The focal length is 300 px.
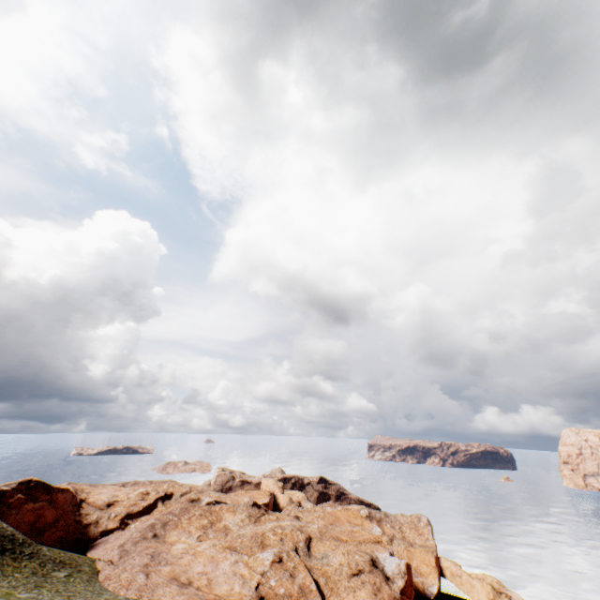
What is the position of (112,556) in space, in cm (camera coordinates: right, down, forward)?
(-2113, 2882, 3372)

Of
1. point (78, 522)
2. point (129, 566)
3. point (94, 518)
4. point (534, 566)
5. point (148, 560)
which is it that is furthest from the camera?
point (534, 566)

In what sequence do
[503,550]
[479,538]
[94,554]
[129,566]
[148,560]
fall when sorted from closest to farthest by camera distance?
[129,566] < [148,560] < [94,554] < [503,550] < [479,538]

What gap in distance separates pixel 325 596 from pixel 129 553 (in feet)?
74.4

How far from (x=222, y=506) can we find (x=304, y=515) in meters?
15.4

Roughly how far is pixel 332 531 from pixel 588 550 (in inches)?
2876

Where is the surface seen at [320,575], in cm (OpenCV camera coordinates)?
(232, 3164, 3450)

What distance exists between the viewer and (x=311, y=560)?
37.1m

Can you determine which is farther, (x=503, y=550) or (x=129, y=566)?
(x=503, y=550)

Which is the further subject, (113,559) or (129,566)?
(113,559)

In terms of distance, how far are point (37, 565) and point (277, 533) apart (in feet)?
83.4

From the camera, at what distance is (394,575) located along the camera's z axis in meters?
33.3

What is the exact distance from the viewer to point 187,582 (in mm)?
29641

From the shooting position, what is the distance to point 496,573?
5900 cm

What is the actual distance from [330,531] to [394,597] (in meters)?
17.3

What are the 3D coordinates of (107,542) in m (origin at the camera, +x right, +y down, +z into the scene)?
(-28.04, 35.27, 43.66)

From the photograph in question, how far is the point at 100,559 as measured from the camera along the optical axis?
34.7 meters

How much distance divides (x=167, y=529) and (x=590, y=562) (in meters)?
89.1

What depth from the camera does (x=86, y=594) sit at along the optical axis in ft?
81.8

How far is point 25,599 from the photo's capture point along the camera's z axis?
21078 mm

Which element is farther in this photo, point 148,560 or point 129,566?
point 148,560

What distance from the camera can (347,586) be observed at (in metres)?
32.4

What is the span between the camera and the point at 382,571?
33.8 meters
